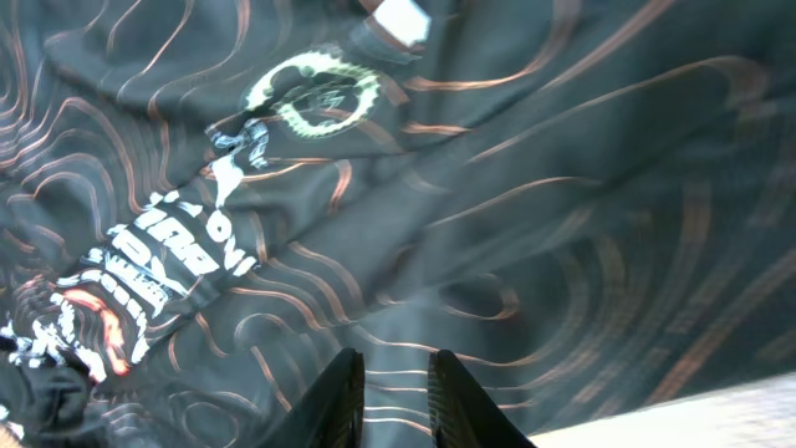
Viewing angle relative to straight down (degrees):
33
